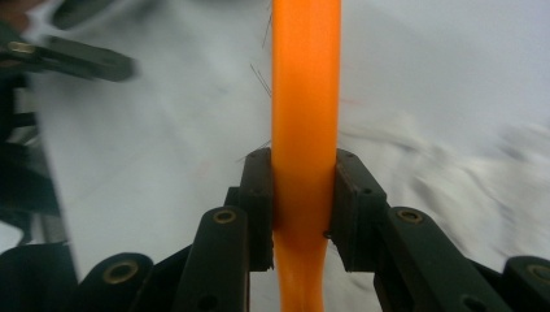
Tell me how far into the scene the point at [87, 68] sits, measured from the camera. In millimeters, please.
142

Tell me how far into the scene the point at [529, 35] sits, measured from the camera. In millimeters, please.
146

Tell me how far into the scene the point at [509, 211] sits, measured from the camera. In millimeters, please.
131

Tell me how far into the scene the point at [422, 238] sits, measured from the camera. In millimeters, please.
63

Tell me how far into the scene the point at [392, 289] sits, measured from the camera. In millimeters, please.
68

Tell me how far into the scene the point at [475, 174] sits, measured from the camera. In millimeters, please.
138

